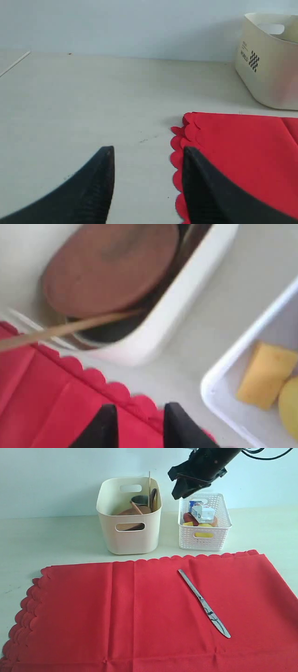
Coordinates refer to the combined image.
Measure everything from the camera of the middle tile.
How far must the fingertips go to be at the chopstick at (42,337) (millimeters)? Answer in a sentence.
The chopstick at (42,337) sits 105 millimeters from the gripper's fingertips.
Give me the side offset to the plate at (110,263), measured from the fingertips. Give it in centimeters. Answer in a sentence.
To be in line with the plate at (110,263), the fingertips should slide 2.5 centimeters to the left.
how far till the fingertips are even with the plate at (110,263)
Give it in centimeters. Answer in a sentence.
The approach depth from the fingertips to the plate at (110,263) is about 18.6 centimeters.
